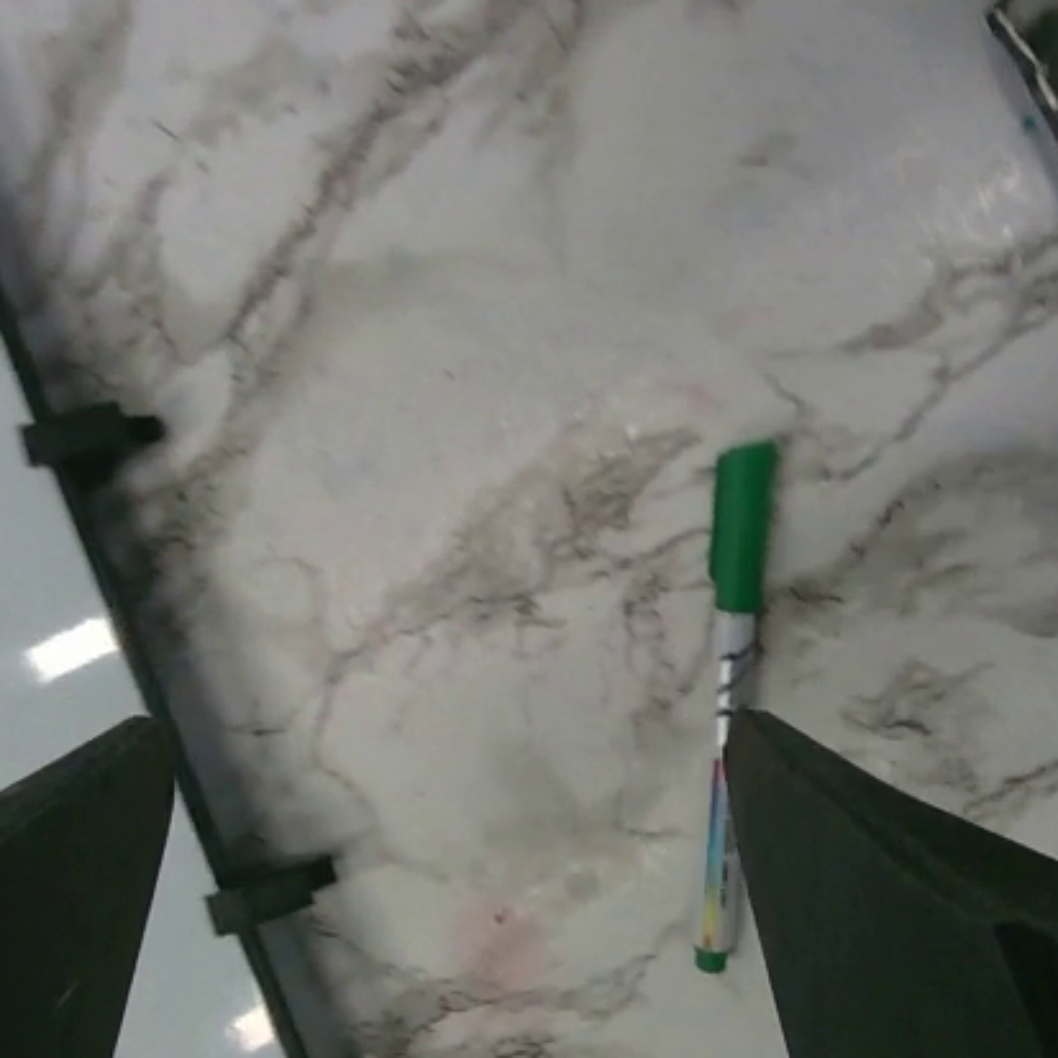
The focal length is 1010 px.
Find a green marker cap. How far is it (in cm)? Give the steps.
Position in the image: (746, 470)
Edges: (732, 612), (748, 443)
Apparent span = sqrt((748 - 732)^2 + (612 - 443)^2) = 170 px
Physical span: about 4.1 cm
Distance = focal length * physical span / apparent span = 1010 * 4.1 / 170 = 24.4 cm
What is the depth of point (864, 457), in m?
0.240
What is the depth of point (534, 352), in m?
0.269
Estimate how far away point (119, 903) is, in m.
0.124
